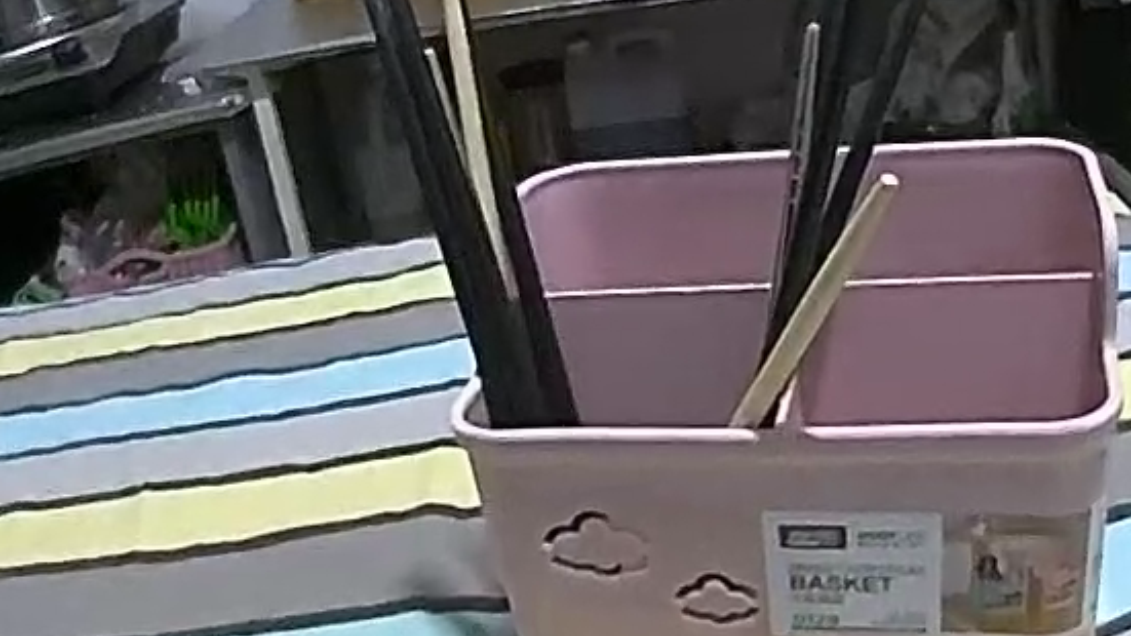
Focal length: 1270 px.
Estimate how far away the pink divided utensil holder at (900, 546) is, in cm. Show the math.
Real size ≈ 13.7 cm
Edge pixels: (477, 479), (1105, 479)
Size in the image = 1105 - 477 = 628 px
Depth = focal length × real size / size in the image = 1270 × 13.7 / 628 = 27.7 cm
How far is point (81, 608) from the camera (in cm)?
43.4
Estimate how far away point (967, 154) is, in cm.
31.5
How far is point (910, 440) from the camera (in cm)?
25.2
